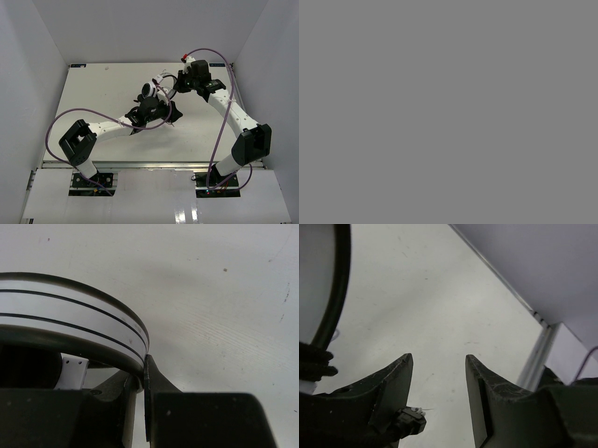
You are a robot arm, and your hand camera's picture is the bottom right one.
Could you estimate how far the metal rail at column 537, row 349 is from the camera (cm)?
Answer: The metal rail at column 537, row 349 sits 49.1 cm from the camera.
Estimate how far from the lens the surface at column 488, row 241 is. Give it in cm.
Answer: The z-distance from the camera to the surface at column 488, row 241 is 52.2 cm.
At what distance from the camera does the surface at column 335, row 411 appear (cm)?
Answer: The distance between the lens and the surface at column 335, row 411 is 4.9 cm.
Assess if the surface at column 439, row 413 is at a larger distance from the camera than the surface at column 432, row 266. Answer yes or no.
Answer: No
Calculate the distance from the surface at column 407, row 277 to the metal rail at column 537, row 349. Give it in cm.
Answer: The direct distance between the surface at column 407, row 277 and the metal rail at column 537, row 349 works out to 38.0 cm.
